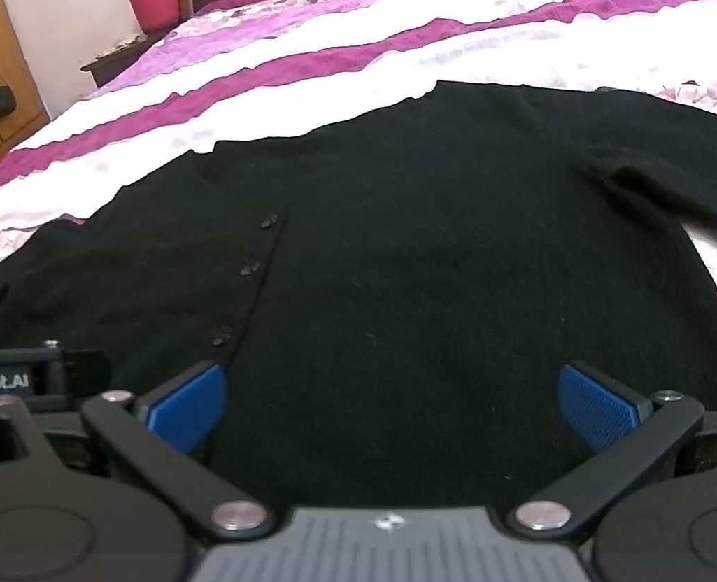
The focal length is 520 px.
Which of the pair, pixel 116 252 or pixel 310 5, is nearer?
pixel 116 252

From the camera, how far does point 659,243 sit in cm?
22.1

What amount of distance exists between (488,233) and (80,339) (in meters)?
0.251

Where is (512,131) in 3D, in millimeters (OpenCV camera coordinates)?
(108, -111, 343)

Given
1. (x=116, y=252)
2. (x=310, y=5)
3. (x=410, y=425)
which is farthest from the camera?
(x=310, y=5)

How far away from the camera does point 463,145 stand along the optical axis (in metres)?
0.345

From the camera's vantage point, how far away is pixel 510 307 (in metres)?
0.222

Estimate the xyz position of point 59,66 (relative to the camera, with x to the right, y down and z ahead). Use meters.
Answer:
(-1.612, -1.140, 2.246)

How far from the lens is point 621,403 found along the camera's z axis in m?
0.094

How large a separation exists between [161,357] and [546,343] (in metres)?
0.188

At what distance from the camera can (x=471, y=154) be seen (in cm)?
33.2

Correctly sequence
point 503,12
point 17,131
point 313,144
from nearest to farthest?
point 313,144 → point 503,12 → point 17,131

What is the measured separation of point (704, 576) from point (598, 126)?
32.5 centimetres

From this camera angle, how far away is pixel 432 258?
261 millimetres

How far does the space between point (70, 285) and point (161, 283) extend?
0.091 metres

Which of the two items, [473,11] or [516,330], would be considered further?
[473,11]

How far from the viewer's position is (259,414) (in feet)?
0.707

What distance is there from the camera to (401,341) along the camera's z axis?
0.739 feet

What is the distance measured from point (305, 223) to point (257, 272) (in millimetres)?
50

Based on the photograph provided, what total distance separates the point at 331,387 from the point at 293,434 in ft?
0.087

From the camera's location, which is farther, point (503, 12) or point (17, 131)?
point (17, 131)

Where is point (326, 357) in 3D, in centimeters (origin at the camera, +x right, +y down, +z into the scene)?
(-1.4, 3.0, 23.0)

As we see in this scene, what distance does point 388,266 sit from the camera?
0.875 ft
